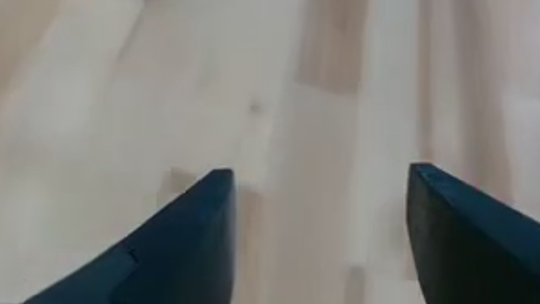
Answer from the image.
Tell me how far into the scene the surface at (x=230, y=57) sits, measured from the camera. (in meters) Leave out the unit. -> 0.326
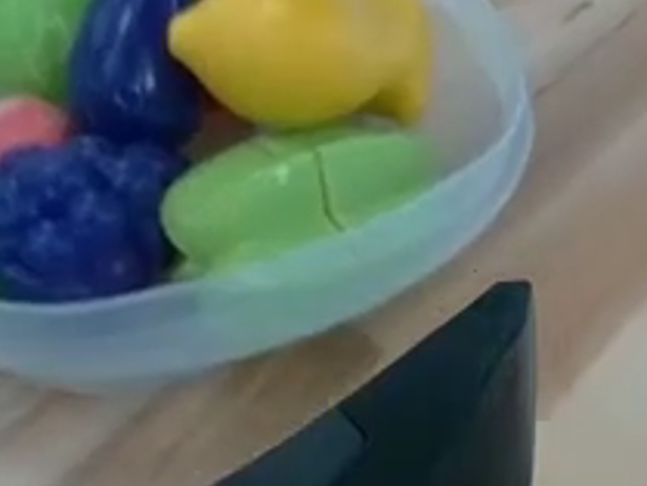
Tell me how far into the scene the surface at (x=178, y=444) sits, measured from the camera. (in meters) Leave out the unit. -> 0.268
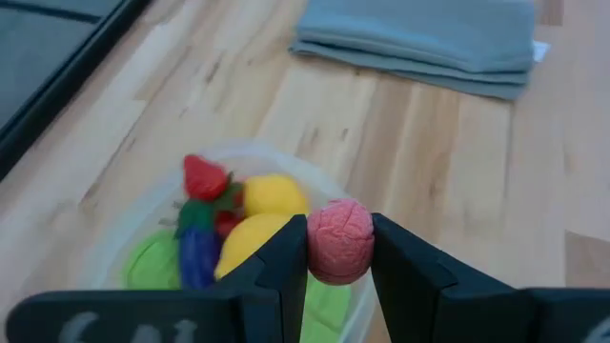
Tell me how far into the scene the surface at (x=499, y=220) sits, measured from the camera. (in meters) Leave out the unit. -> 0.235
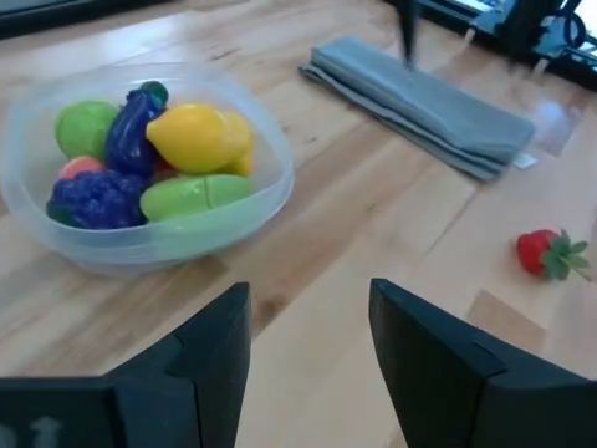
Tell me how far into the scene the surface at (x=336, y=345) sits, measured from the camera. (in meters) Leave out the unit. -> 0.237
